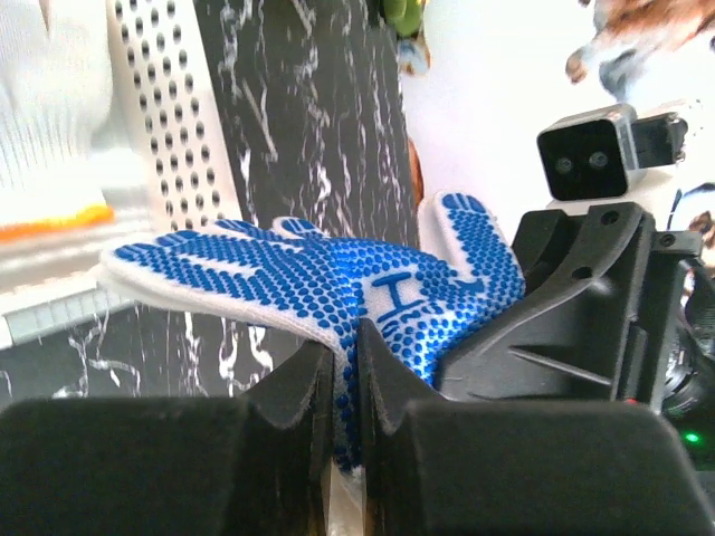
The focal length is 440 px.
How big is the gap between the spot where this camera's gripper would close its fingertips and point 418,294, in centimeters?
2.9

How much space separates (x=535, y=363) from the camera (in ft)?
0.542

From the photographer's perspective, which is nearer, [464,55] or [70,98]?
[70,98]

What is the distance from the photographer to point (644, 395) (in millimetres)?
172

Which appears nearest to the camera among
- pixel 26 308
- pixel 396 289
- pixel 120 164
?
pixel 396 289

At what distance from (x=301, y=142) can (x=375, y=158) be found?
175 mm

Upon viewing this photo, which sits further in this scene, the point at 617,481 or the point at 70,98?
the point at 70,98

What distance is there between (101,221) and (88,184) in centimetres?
2.5

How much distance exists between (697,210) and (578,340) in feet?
1.900

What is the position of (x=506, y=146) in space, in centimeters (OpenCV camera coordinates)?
(26.1, -20.7, 72.1)

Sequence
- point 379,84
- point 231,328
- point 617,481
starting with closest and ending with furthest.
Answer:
point 617,481 → point 231,328 → point 379,84

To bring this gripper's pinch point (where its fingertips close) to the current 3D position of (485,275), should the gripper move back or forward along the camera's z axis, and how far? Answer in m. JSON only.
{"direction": "forward", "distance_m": 0.022}

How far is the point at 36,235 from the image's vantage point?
10.20 inches

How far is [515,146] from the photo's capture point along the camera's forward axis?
71.4 centimetres

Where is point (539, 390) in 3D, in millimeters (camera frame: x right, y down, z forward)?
(73, 45, 167)

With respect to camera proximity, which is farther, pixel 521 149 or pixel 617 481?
pixel 521 149

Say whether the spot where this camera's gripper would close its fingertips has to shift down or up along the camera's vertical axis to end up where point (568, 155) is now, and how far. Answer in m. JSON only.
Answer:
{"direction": "up", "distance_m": 0.079}

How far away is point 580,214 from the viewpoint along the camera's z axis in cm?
21.0

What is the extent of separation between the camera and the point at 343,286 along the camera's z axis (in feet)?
0.469

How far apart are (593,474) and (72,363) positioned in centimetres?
31.4

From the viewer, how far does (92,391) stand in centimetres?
28.4

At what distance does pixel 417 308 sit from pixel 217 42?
35.6cm

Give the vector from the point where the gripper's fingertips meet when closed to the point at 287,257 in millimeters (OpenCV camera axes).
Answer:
(-20, -24, 0)

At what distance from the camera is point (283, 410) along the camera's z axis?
0.073 metres

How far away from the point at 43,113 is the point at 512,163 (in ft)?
2.131

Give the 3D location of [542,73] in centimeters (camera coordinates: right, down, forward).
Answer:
(30.4, -31.2, 68.1)

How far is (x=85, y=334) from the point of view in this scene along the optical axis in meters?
0.282
